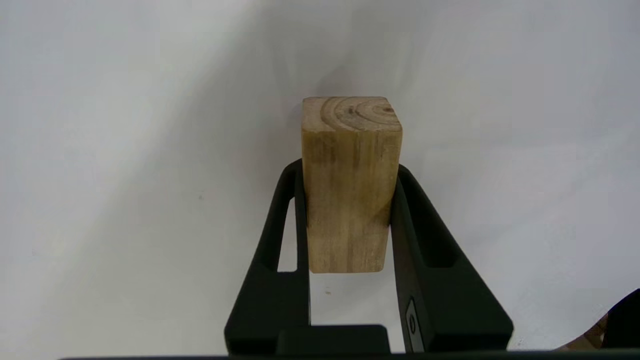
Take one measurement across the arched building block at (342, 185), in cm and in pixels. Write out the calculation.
Actual size ≈ 2.9 cm
Edges: (304, 185), (395, 185)
Size in the image = 395 - 304 = 91 px
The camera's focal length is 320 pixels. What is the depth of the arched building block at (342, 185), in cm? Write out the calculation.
Depth = focal length * actual size / size in the image = 320 * 2.9 / 91 = 10.2 cm
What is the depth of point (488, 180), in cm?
14.6
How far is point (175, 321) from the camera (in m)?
0.19
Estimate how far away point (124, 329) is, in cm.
19.7
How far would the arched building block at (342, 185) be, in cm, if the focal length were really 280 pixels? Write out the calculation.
Depth = focal length * actual size / size in the image = 280 * 2.9 / 91 = 8.9 cm
